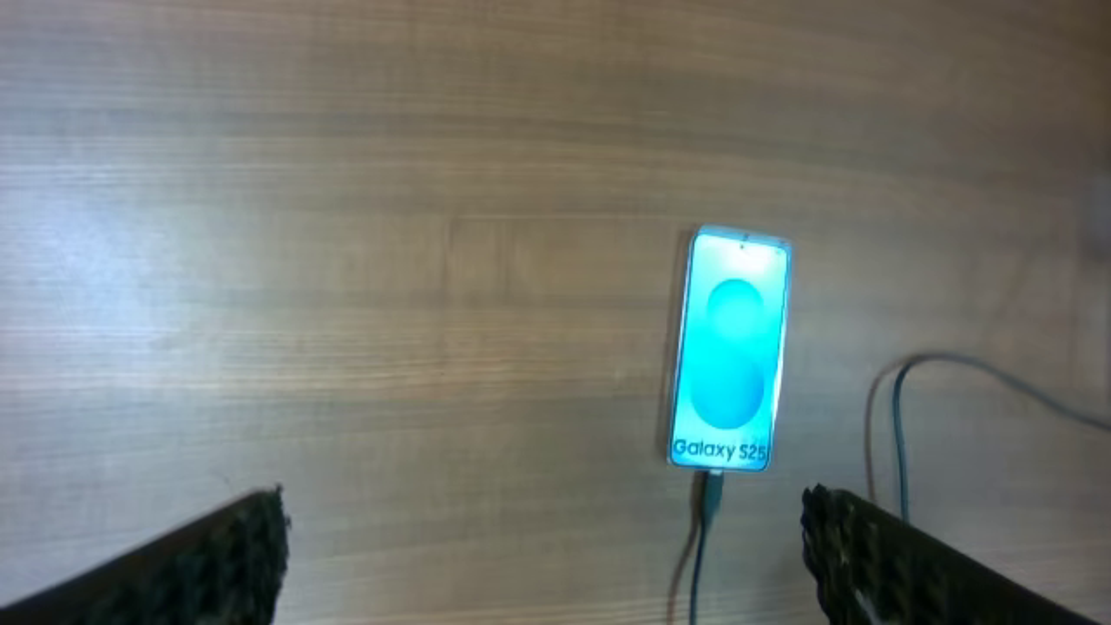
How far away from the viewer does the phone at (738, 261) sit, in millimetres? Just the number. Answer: 354
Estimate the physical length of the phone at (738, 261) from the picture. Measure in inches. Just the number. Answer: 5.9
